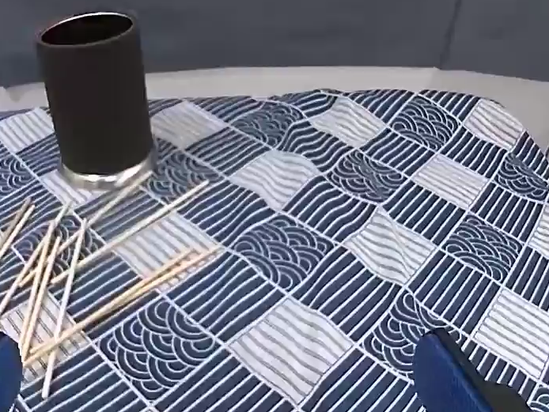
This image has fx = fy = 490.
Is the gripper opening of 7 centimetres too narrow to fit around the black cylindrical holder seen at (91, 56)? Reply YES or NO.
YES.

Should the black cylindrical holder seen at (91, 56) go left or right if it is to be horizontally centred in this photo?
right

